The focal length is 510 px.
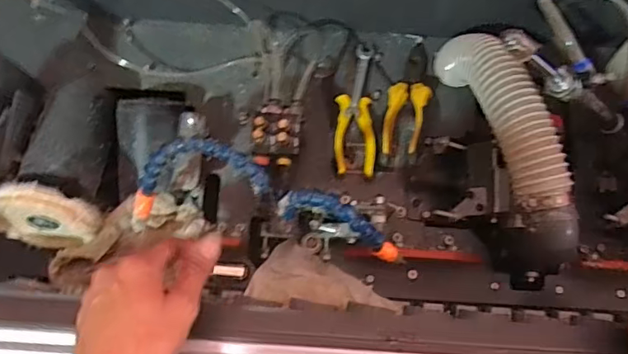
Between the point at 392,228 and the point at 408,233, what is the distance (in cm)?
1.9

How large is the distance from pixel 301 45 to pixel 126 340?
41.3cm

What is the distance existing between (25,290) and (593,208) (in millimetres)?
626

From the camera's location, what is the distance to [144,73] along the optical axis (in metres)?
0.638

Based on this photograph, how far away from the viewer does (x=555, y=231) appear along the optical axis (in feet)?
1.513

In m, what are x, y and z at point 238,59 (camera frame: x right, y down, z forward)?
(-0.093, -0.144, 0.638)

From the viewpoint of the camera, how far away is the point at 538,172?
474 millimetres

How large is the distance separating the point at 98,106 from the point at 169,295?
11.04 inches

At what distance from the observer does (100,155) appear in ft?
1.871

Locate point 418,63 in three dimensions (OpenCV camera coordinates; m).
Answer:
(0.125, -0.135, 0.610)

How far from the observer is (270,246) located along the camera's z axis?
0.597m

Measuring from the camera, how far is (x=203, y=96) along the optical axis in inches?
25.07

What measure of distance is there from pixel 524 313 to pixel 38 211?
520 mm

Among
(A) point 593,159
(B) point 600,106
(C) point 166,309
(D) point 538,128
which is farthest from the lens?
(A) point 593,159

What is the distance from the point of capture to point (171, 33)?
0.656m

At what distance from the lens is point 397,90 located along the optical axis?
60.9 centimetres

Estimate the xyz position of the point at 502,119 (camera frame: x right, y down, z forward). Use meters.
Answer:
(0.186, -0.057, 0.502)

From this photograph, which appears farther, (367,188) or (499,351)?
(367,188)

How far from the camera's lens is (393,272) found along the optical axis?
584 millimetres

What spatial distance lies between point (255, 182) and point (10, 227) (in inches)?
10.62

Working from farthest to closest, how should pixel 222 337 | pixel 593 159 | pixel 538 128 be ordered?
pixel 593 159
pixel 538 128
pixel 222 337

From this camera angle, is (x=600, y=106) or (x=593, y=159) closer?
(x=600, y=106)

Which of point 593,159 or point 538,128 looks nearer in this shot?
point 538,128
